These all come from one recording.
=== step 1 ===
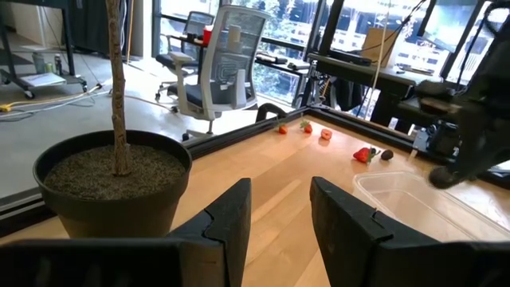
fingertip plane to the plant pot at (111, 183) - 10.4 centimetres
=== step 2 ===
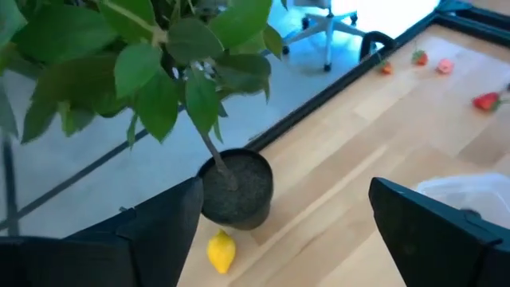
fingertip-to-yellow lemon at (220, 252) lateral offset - left 6.7 centimetres
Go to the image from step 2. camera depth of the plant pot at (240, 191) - 38.9 centimetres
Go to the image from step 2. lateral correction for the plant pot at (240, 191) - left
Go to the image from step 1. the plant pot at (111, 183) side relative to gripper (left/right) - left
